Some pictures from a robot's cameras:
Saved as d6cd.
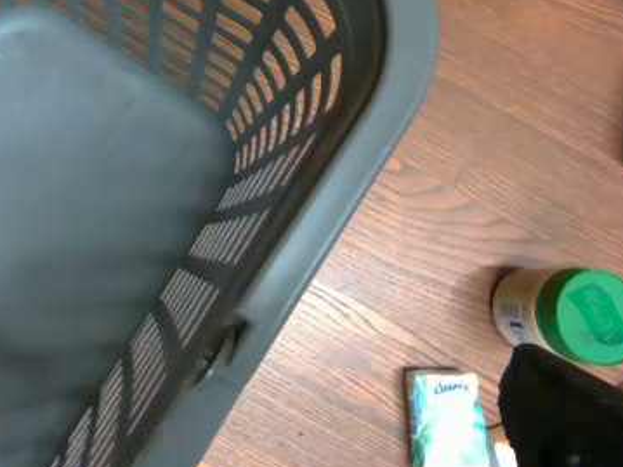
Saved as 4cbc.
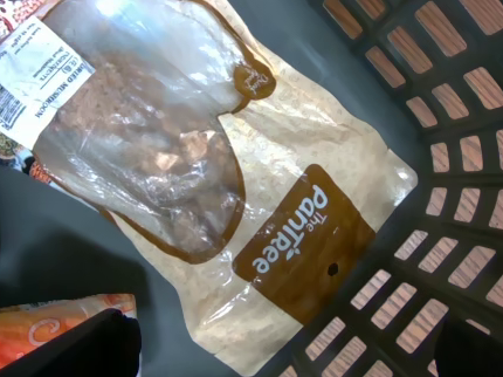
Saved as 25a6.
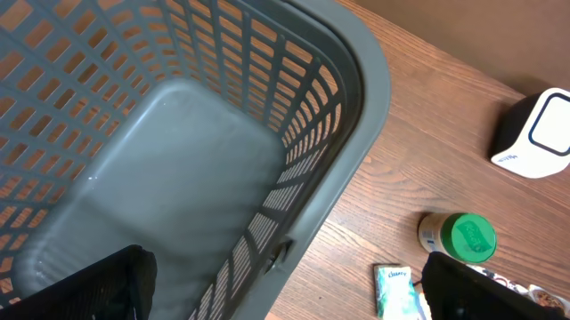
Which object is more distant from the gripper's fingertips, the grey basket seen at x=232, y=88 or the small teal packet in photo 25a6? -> small teal packet
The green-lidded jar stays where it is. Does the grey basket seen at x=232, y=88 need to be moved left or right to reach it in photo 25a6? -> right
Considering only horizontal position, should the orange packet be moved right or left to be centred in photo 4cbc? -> right
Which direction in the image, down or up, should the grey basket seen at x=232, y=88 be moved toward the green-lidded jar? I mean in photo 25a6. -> down
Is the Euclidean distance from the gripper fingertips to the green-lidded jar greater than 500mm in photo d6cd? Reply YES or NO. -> NO
